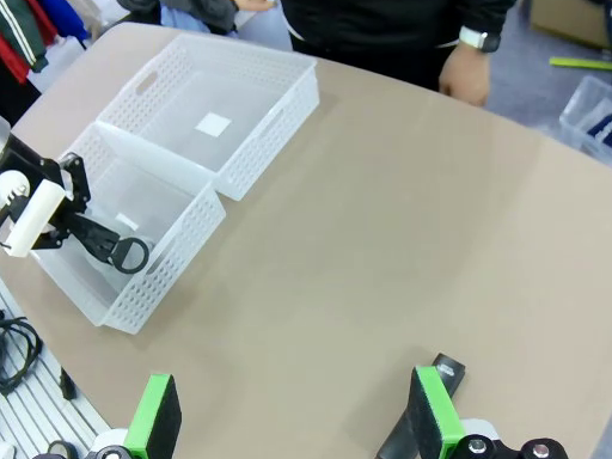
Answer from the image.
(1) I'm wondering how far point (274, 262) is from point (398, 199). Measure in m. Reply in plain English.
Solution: approx 0.163 m
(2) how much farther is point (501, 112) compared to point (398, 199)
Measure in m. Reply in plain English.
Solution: Just about 1.161 m.
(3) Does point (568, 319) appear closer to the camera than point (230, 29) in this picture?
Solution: yes
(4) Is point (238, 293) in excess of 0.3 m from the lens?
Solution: yes
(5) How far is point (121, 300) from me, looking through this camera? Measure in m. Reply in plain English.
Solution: It's about 0.442 m away.
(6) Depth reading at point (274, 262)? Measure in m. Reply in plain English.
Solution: Point (274, 262) sits about 0.500 m away.
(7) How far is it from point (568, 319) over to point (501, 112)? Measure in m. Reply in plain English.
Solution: Approximately 1.510 m.
